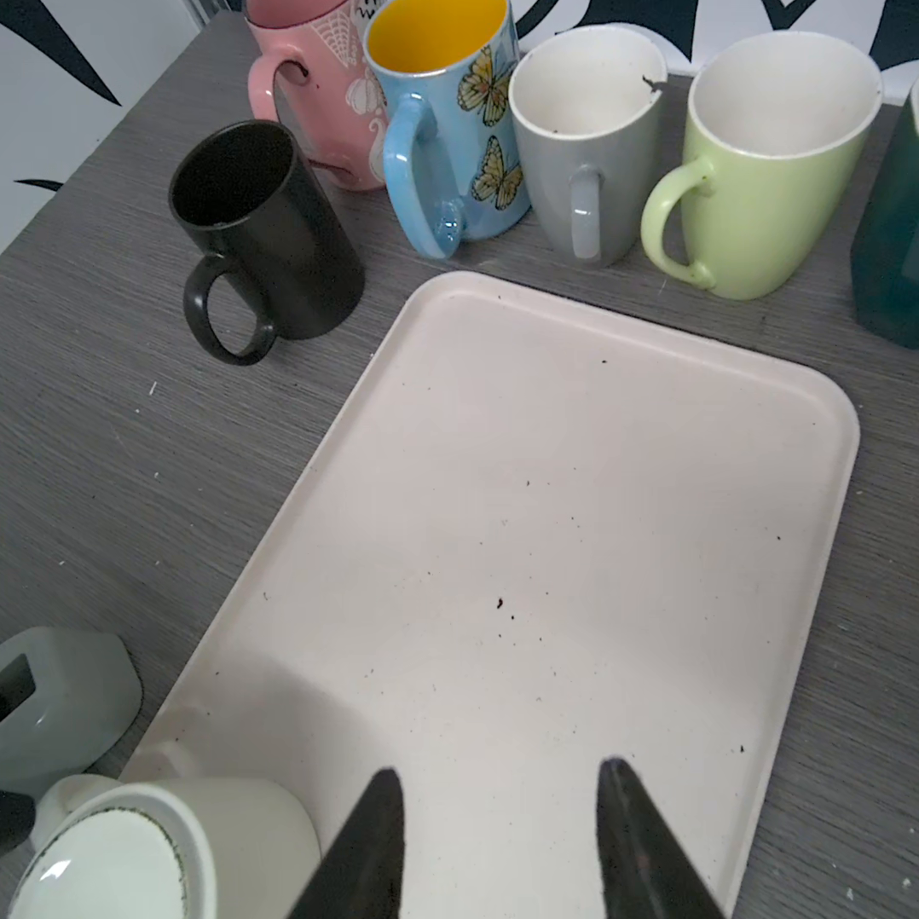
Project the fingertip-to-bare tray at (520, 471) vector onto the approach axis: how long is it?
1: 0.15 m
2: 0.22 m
2
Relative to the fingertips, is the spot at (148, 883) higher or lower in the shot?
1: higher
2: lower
2
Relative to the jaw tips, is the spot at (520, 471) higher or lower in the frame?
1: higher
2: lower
1
